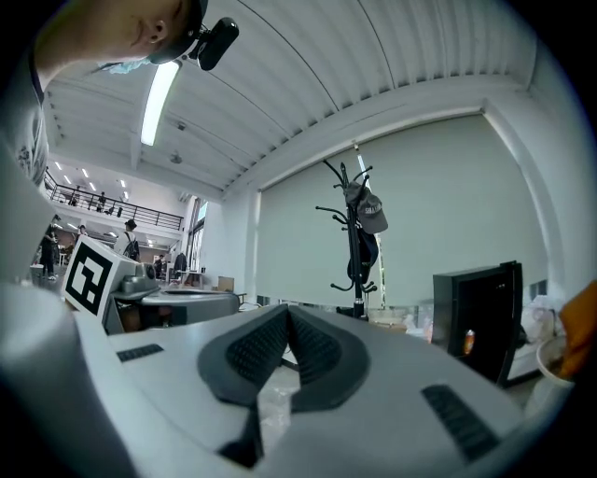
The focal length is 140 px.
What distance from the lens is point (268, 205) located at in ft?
7.454

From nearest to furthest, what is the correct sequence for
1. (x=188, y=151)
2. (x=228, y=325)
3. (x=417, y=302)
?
1. (x=228, y=325)
2. (x=417, y=302)
3. (x=188, y=151)

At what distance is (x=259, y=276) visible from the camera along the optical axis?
208.4cm

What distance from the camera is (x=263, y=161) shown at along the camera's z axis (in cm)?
210.2

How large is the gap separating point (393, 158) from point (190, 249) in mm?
4993

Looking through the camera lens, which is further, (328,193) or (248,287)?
(248,287)

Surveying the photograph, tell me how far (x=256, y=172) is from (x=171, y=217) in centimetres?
329.9

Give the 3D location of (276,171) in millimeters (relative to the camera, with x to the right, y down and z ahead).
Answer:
(-245, -1052, 2070)

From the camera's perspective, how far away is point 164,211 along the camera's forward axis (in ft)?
10.748

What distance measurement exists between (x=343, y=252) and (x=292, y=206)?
3.126ft

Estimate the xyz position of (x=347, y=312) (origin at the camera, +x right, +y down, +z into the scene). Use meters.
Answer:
(0.511, 0.680, 1.177)

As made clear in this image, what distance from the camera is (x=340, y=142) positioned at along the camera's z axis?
57.78 inches

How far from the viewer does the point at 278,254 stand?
192.9 centimetres

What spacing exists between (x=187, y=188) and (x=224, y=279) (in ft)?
6.269

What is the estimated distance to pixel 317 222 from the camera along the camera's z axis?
1.635m

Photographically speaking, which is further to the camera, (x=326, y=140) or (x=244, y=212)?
(x=244, y=212)

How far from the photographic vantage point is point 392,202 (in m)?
1.153
